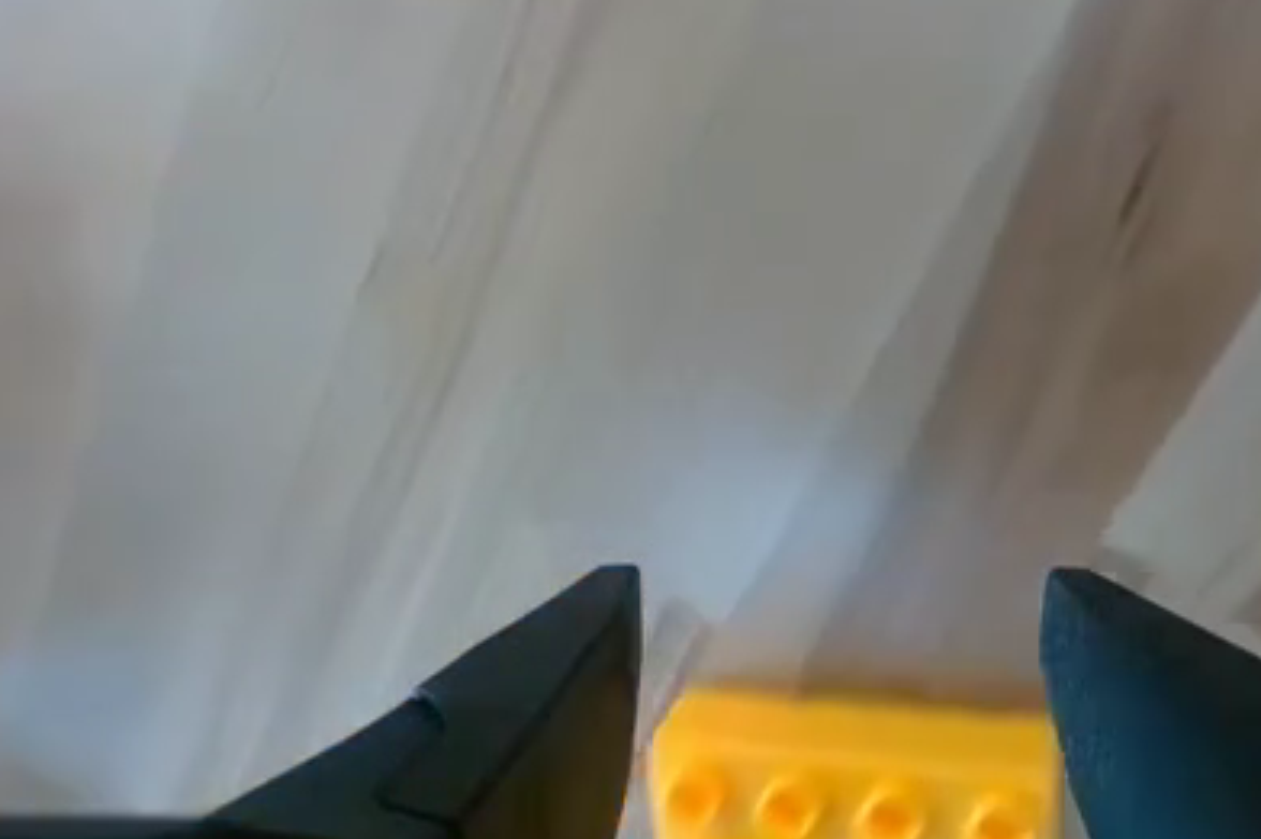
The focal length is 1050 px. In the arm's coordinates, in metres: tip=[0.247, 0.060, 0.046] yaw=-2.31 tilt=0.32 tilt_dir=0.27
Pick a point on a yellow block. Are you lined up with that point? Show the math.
Yellow block: at (850, 811)
Where the gripper would land: (933, 492)
Gap right in the picture ≈ -0.009 m
Gap up in the picture ≈ -0.047 m
Picture right, in the arm's axes = (cos(yaw), sin(yaw)) = (cos(-2.31), sin(-2.31)) = (-0.674, -0.739)
Picture up, in the arm's axes = (-sin(yaw), cos(yaw)) = (0.739, -0.674)
Move = gap right · picture right + gap up · picture up = -0.009 · (-0.674, -0.739) + (-0.047) · (0.739, -0.674) = (-0.029, 0.038) m
Goal = tip + move = (0.247, 0.060) + (-0.029, 0.038) = (0.218, 0.098) m
Distance to move = √((-0.029)² + 0.038²) = 0.048 m
Lined up (within 0.02 m)? 0.048 ≥ 0.02, so no
